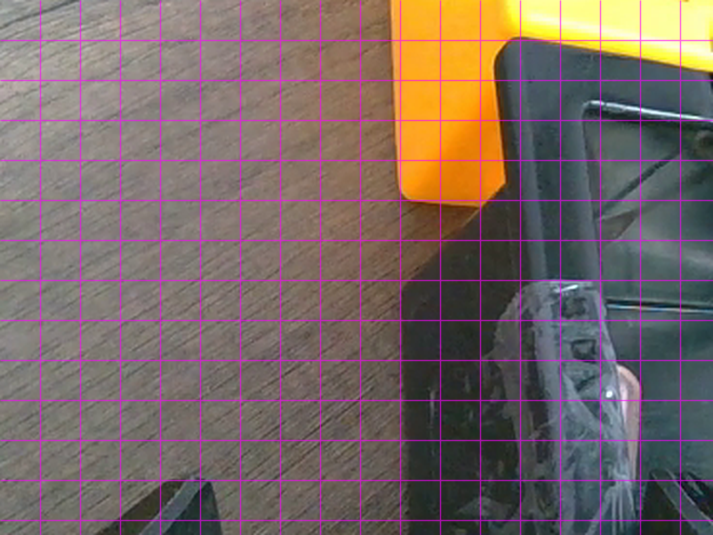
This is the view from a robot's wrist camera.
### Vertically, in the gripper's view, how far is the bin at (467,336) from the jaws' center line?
0.8 cm up

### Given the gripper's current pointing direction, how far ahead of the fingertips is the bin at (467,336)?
3.1 cm

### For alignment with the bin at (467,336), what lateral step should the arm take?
0.6 cm to the right

